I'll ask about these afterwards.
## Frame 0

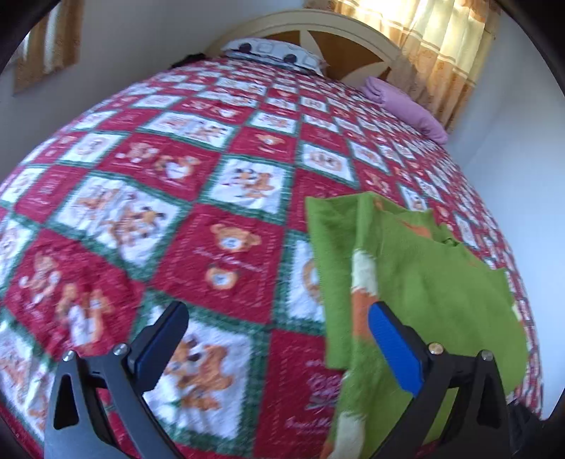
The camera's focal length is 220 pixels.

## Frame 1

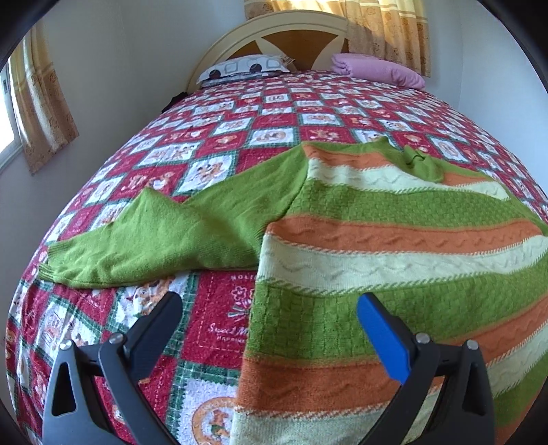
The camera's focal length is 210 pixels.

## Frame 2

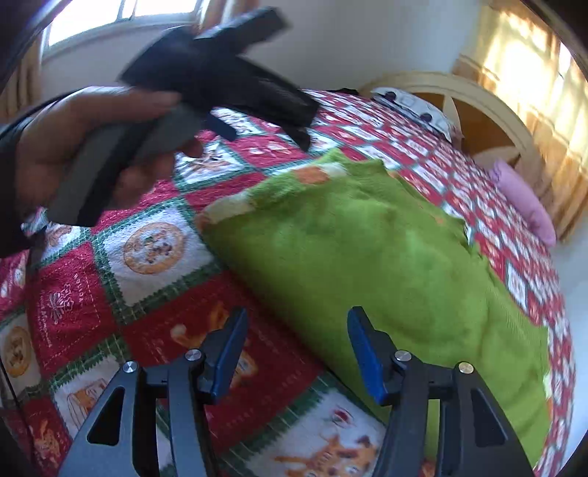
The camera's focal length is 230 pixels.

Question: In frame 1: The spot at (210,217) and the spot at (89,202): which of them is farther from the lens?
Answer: the spot at (89,202)

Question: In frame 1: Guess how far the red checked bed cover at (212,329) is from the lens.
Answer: about 14.0 centimetres

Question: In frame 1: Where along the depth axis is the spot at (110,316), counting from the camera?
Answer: about 14.8 centimetres

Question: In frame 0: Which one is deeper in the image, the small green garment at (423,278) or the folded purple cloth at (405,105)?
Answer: the folded purple cloth

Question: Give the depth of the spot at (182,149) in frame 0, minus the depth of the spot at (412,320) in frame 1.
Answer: 13.0 centimetres

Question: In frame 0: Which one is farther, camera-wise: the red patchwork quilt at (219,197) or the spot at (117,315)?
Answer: the red patchwork quilt at (219,197)

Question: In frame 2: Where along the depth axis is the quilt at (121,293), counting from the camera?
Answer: about 11.6 centimetres

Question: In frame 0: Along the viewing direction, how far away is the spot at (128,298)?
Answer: about 12.3 centimetres

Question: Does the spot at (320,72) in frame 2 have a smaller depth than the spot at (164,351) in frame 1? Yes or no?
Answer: no

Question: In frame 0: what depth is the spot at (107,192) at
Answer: about 16.9 centimetres

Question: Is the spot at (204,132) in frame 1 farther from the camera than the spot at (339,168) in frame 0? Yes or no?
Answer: yes

